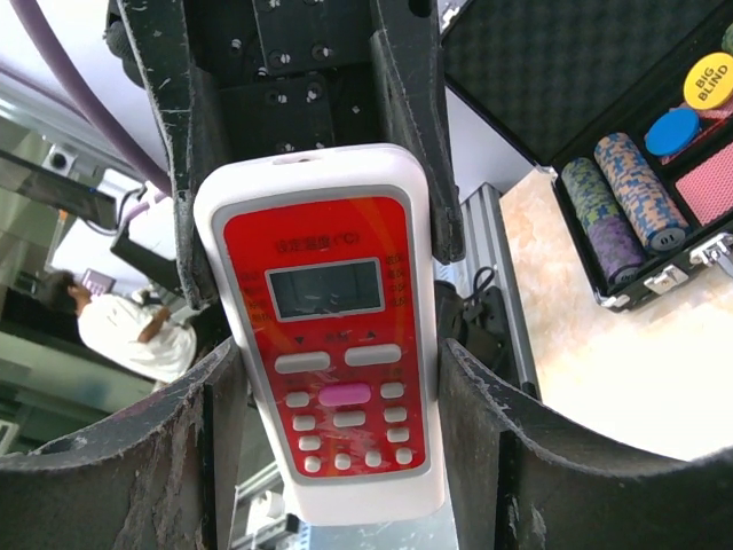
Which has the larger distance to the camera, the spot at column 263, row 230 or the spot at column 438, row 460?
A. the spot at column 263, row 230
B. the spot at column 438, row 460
B.

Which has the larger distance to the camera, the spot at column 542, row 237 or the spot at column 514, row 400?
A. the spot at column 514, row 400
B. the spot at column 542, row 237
B.

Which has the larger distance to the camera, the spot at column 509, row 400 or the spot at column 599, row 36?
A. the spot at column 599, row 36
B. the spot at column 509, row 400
A.

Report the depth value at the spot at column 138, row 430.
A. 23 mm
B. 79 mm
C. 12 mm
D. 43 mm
B.

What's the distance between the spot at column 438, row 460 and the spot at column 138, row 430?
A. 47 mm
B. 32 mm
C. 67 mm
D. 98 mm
D.

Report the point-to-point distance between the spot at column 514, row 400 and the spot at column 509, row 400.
1 mm.

